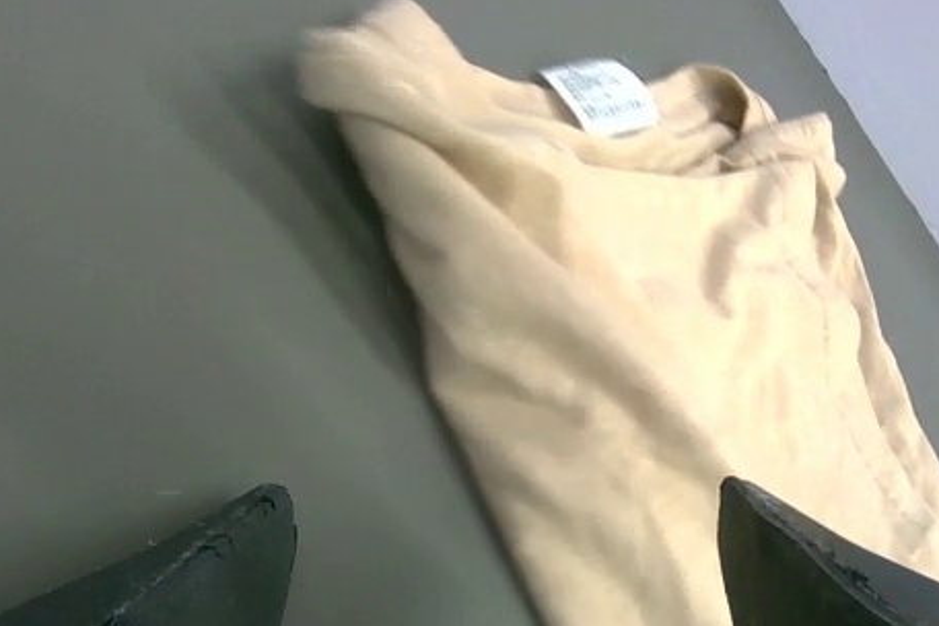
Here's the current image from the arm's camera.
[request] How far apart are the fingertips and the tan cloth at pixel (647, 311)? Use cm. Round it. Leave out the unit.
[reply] 10
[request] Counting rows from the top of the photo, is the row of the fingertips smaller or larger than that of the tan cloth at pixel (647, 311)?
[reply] Larger.
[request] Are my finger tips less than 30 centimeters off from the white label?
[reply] Yes.
